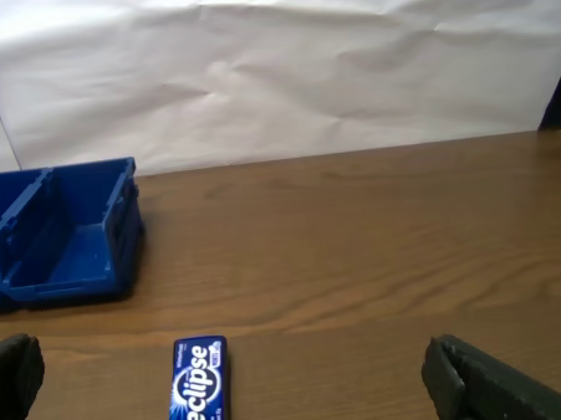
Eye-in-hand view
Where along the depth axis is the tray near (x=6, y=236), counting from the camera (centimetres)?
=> 33.1
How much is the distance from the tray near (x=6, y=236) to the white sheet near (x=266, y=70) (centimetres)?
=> 38.1
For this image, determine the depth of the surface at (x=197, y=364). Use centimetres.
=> 27.1
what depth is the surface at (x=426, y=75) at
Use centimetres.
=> 60.1
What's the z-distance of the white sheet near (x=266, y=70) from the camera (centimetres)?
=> 55.7
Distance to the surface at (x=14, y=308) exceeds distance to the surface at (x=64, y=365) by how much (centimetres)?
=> 5.5
